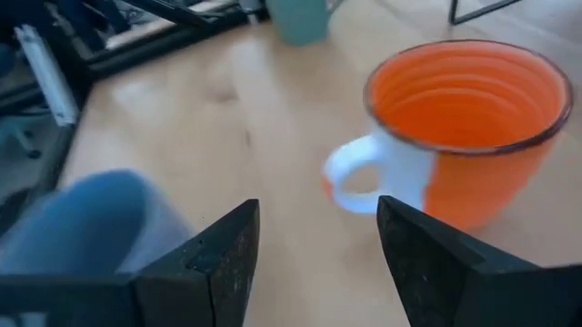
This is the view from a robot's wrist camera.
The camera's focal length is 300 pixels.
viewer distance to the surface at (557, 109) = 124 mm
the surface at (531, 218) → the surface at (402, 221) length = 163 mm
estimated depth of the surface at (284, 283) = 201 mm
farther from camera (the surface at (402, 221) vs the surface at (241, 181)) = The surface at (241, 181)
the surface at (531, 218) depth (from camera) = 190 mm
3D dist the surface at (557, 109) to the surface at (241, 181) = 220 mm
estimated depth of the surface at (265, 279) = 206 mm
